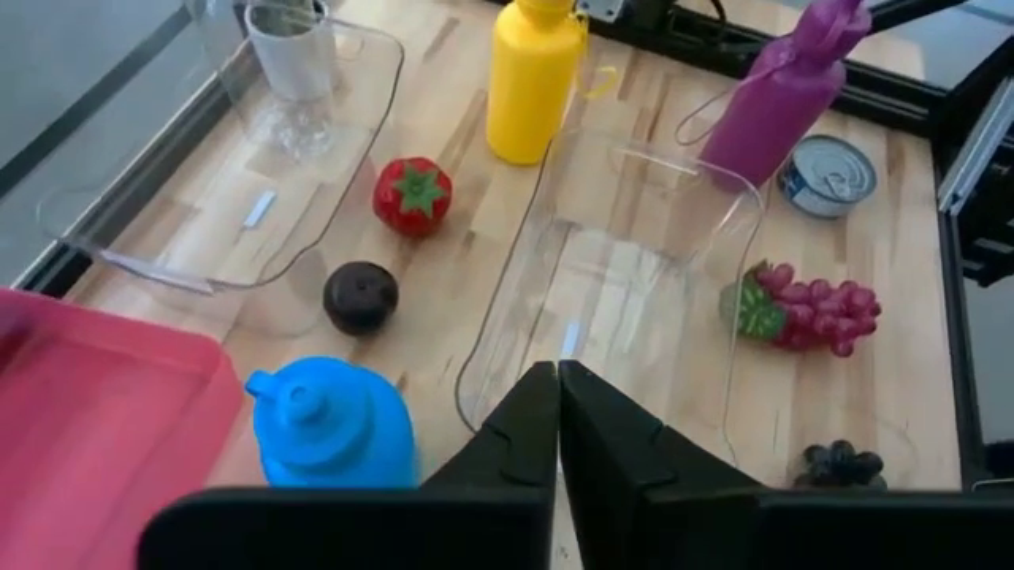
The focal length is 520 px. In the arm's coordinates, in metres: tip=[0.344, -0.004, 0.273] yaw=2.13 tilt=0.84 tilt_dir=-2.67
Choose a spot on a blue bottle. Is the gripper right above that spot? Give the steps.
Blue bottle: pixel (330, 420)
Going straight down, the gripper lands at: (484, 507)
Error right in the image ≈ -0.072 m
Error up in the image ≈ 0.015 m
Image right, in the arm's axes = (cos(yaw), sin(yaw)) = (cos(2.13), sin(2.13)) = (-0.531, 0.848)
Image up, in the arm's axes = (-sin(yaw), cos(yaw)) = (-0.848, -0.531)
Move = error right * image right + error up * image up = -0.072 * (-0.531, 0.848) + 0.015 * (-0.848, -0.531) = (0.026, -0.069) m
Target = tip + move = (0.344, -0.004) + (0.026, -0.069) = (0.370, -0.073) m
Length of the move = sqrt(0.026^2 + (-0.069)^2) = 0.074 m
Lined up (within 0.02 m)? 0.074 >= 0.02, so no
